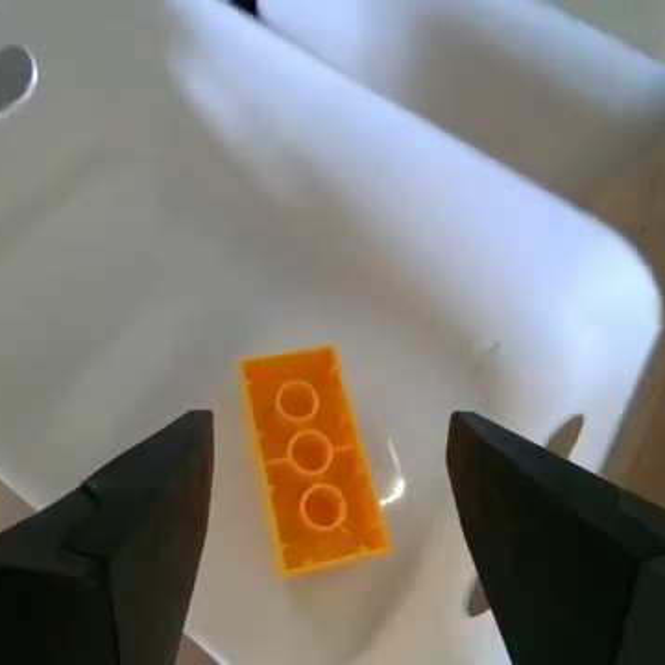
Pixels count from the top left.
Input: longest dimension the orange-yellow block at pixel x=326, y=514
In cm, please. Reply in plain English.
Output: I'd say 6.3 centimetres.
Input: Width of the orange-yellow block at pixel x=326, y=514 please. In cm, please. Reply in plain English.
Output: It measures about 2.9 centimetres.
